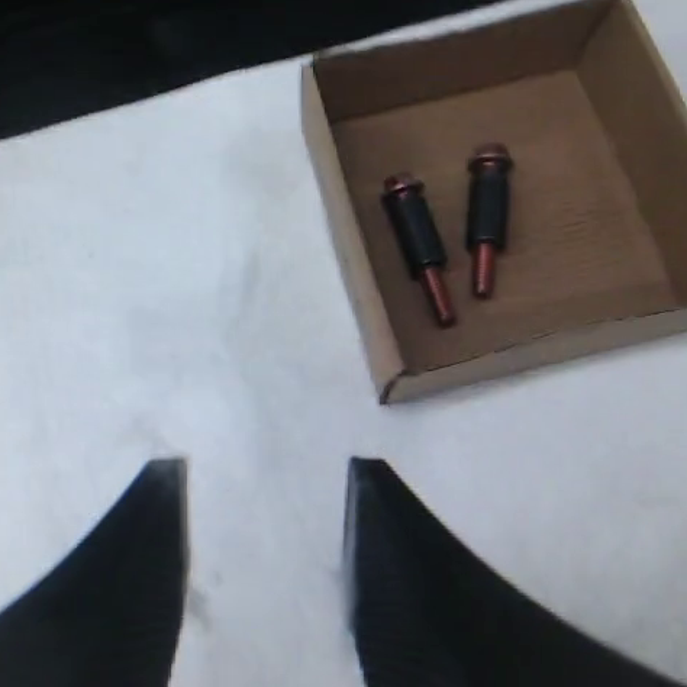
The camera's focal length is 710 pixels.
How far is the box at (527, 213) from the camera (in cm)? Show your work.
Actual size ≈ 14.8 cm
Edges: (480, 26), (564, 361)
Size in the image = √((564 − 480)² + (361 − 26)²) = 345 px
Distance = focal length × actual size / size in the image = 710 × 14.8 / 345 = 30.5 cm
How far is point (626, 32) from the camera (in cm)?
31.3
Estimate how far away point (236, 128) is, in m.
0.363
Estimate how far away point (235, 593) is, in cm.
29.5
